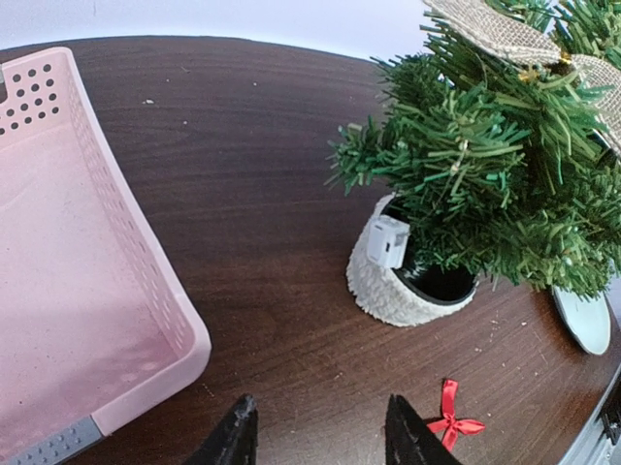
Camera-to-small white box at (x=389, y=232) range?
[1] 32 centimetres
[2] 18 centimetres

2

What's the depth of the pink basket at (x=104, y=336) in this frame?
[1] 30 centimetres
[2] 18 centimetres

2

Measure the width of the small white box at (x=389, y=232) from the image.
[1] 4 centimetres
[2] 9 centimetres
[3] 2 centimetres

3

